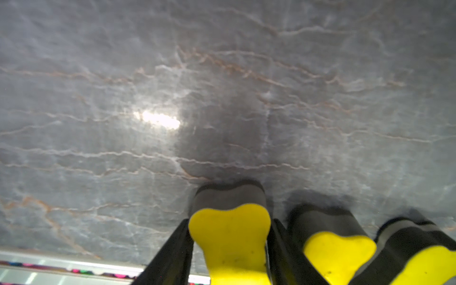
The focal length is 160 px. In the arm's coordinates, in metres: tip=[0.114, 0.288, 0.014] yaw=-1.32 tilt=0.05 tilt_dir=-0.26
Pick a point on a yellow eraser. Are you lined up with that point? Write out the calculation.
Yellow eraser: at (231, 249)
Spot straight below the gripper: (229, 230)
Gap right in the picture ≈ 0.001 m
Gap up in the picture ≈ 0.007 m, after correcting for the viewing angle (in raw pixels, the point is below the landing spot)
Picture right, in the arm's axes = (cos(yaw), sin(yaw)) = (cos(-1.32), sin(-1.32)) = (0.248, -0.969)
Picture up, in the arm's axes = (-sin(yaw), cos(yaw)) = (0.969, 0.248)
Move = gap right * picture right + gap up * picture up = 0.001 * (0.248, -0.969) + 0.007 * (0.969, 0.248) = (0.007, 0.001) m
New position = tip + move = (0.114, 0.288) + (0.007, 0.001) = (0.121, 0.289) m
Distance to move = sqrt(0.007^2 + 0.001^2) = 0.007 m
Lined up (within 0.02 m)? 0.007 < 0.02, so yes
